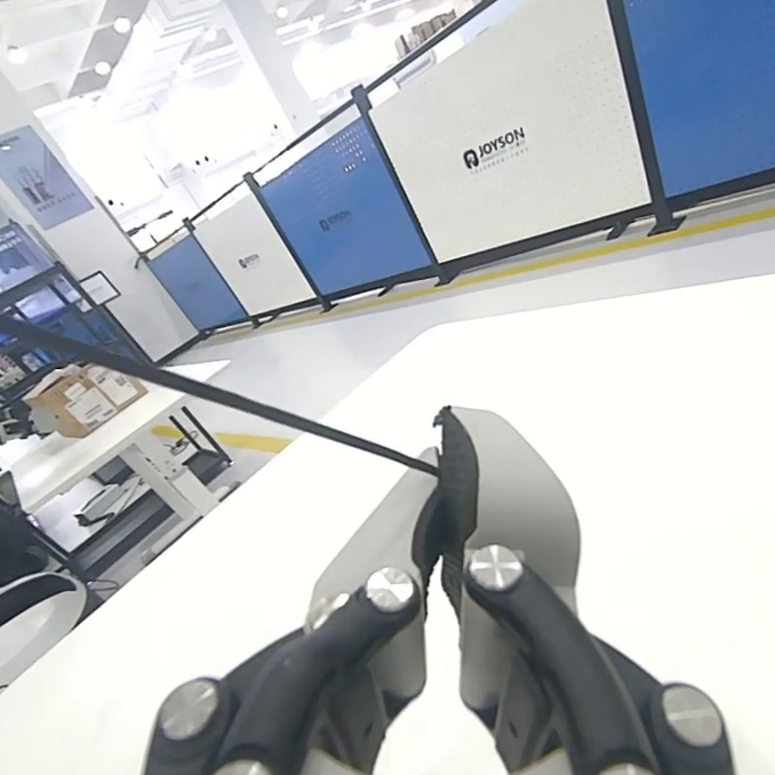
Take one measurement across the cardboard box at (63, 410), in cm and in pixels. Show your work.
True size ≈ 20.0 cm
Endpoints: (41, 431), (94, 383)
Apparent size = √((94 − 41)² + (431 − 383)²) = 72 px
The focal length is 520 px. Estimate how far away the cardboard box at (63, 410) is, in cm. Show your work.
Distance from the camera = focal length × true size / apparent size = 520 × 20.0 / 72 = 144.4 cm
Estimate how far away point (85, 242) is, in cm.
439.6
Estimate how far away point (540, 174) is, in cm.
248.6
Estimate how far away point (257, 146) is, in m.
6.09
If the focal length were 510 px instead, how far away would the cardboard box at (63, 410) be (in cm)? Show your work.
Distance from the camera = focal length × true size / apparent size = 510 × 20.0 / 72 = 141.7 cm
